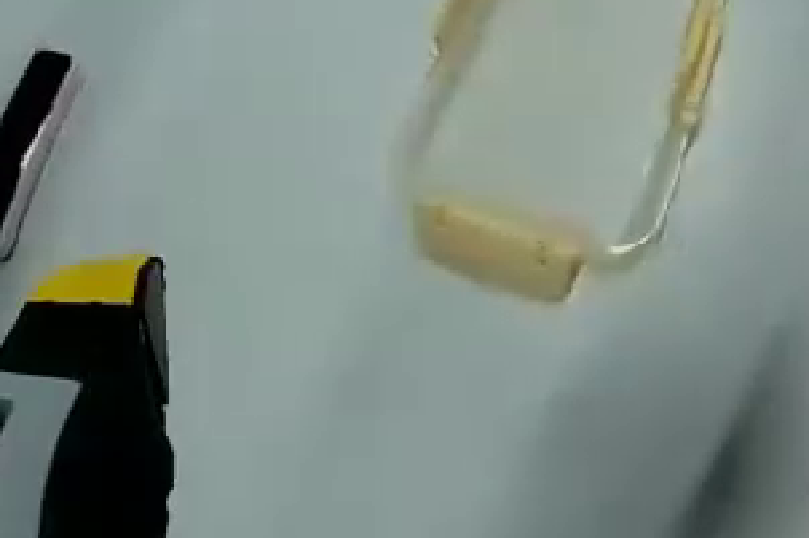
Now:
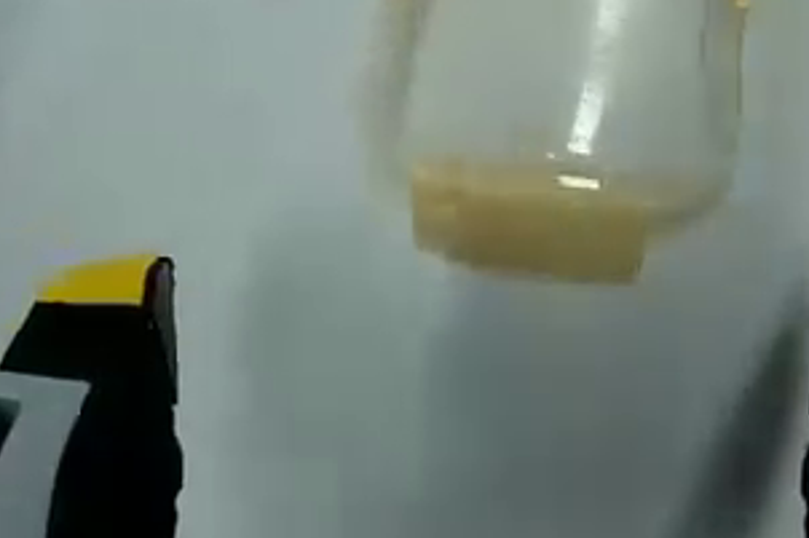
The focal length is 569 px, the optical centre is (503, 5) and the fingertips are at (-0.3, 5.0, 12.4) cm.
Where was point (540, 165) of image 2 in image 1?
[510, 210]
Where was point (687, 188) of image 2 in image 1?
[613, 249]
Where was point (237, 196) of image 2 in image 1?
[293, 197]
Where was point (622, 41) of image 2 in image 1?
[598, 135]
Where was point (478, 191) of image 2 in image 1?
[462, 216]
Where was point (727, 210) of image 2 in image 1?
[650, 269]
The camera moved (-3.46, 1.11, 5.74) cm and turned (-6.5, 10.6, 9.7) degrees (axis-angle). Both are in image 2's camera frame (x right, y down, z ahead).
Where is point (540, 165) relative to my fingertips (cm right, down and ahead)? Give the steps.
Same point in image 1: (510, 210)
Lens distortion: small
With the camera's turn undone = (510, 210) rotated by (6.5, -10.6, -9.7) degrees = (434, 146)
Parallax in x = 434 - 540 = -106 px
Pixels from centre = 434 - 503 = -69 px
Depth = (focal length * move right - pixels from centre * move ahead) / parallax = (569 * (-3.46) - (-69) * 5.74) / (-106) = (-1968.74 - (-396.06)) / (-106) = -1572.68 / (-106) = 14.8 cm
Right of the camera = (x - centre x) * depth / focal length = (540 - 503) * 14.8 / 569 = 1.0 cm
Down from the camera = (y - centre y) * depth / focal length = (165 - 5) * 14.8 / 569 = 4.2 cm
Offset = (right, down, depth) - fingertips = (1.0, 4.2, 14.8) - (-0.3, 5.0, 12.4) = (1.3, -0.8, 2.4) cm
Between the fingers? no
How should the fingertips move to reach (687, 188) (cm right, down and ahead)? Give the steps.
Same point in image 1: (613, 249)
Lens distortion: large, but it has little effect on this depth
With the camera's turn undone = (613, 249) rotated by (6.5, -10.6, -9.7) degrees = (536, 160)
Parallax in x = 536 - 687 = -151 px
Pixels from centre = 536 - 503 = 33 px
Depth = (focal length * move right - pixels from centre * move ahead) / parallax = (569 * (-3.46) - 33 * 5.74) / (-151) = (-1968.74 - 189.42) / (-151) = -2158.16 / (-151) = 14.3 cm
Right of the camera ~ 5.0 cm
Down from the camera ~ 5.0 cm
Offset = (right, down, depth) - fingertips = (5.0, 5.0, 14.3) - (-0.3, 5.0, 12.4) = (5.3, 0.0, 1.9) cm
Between the fingers? no
